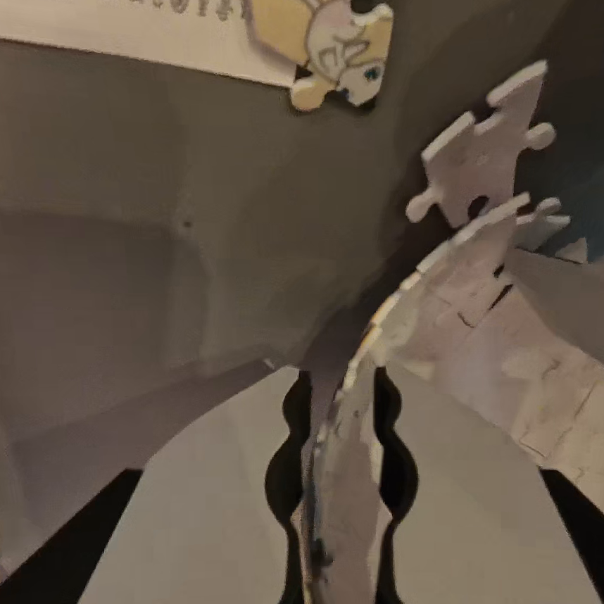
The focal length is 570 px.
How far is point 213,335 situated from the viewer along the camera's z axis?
0.14 metres

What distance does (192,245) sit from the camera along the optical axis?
12.2cm

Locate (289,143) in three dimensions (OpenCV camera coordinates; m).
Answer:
(-0.002, -0.028, 0.113)

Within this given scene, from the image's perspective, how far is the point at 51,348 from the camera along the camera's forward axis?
0.13 metres

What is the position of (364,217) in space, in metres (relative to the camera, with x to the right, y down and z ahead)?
(0.014, -0.018, 0.131)

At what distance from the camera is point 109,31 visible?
0.301 feet

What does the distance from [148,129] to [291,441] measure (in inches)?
2.26

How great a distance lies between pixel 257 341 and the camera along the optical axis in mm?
151

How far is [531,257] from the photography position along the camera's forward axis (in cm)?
12.9

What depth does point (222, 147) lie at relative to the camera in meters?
0.11

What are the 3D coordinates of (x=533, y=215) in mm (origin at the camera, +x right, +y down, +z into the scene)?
(58, -21, 145)

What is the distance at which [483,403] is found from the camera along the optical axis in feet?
0.56

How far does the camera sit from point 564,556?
70 millimetres
